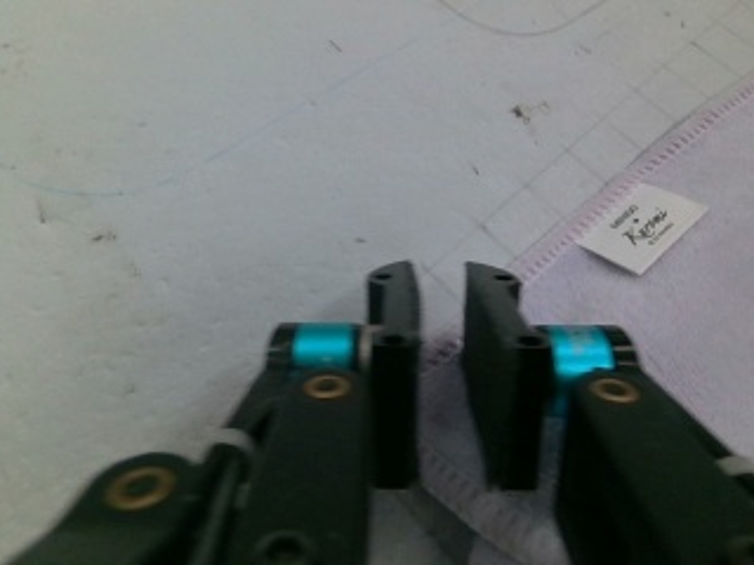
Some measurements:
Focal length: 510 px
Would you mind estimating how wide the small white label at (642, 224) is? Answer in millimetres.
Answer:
17mm.
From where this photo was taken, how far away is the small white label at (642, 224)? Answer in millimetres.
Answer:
135mm.
